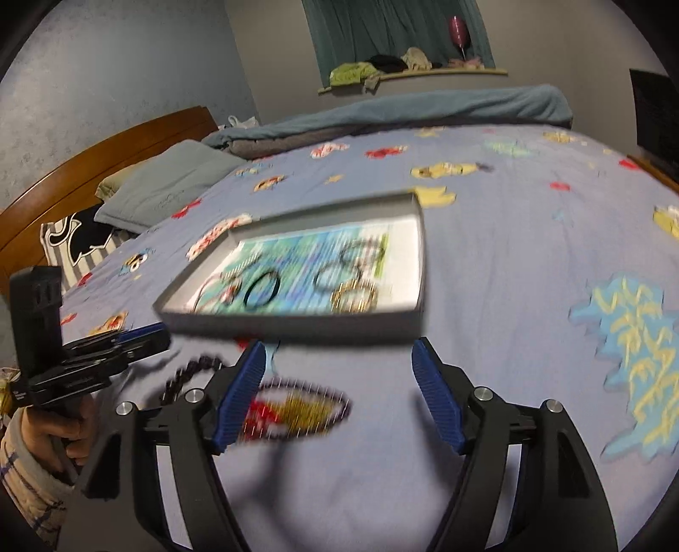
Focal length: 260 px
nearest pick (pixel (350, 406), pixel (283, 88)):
pixel (350, 406)
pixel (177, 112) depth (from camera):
124 cm
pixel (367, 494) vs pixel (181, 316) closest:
pixel (367, 494)
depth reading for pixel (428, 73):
152 cm
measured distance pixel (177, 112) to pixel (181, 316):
178 cm
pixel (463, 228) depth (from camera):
26 cm
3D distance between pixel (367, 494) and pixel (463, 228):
26 cm
